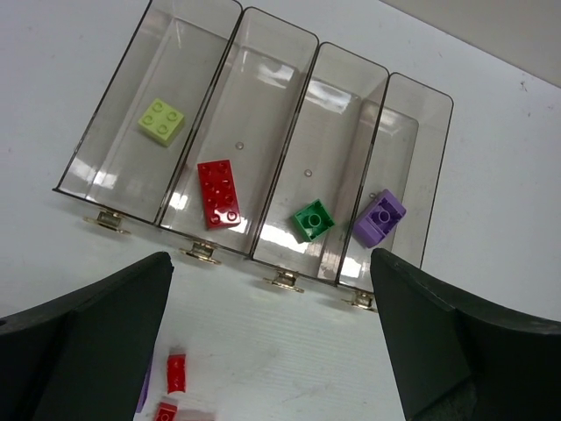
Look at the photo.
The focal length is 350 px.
lens-to-green lego brick seen at [162, 122] distance (mm)	329
the purple brick seen at [380, 217] distance from the green lego brick seen at [162, 122] (mm)	245
longest side of the purple brick seen at [380, 217] (mm)	59
width (the purple brick seen at [380, 217]) (mm)	38
